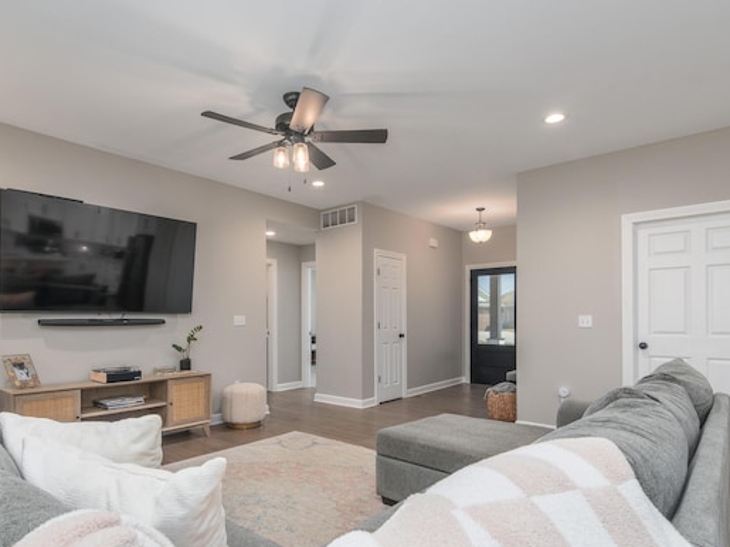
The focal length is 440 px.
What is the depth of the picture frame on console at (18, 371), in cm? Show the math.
Endpoints: (15, 354), (25, 388)
True span ≈ 26.5 cm
Apparent span = √((25 − 15)² + (388 − 354)²) = 35 px
Distance from the camera = focal length × true span ÷ apparent span = 440 × 26.5 ÷ 35 = 333.1 cm
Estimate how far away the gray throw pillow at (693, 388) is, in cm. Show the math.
Endpoints: (642, 377), (706, 418)
True span ≈ 29.0 cm
Apparent span = √((706 − 642)² + (418 − 377)²) = 76 px
Distance from the camera = focal length × true span ÷ apparent span = 440 × 29.0 ÷ 76 = 167.9 cm
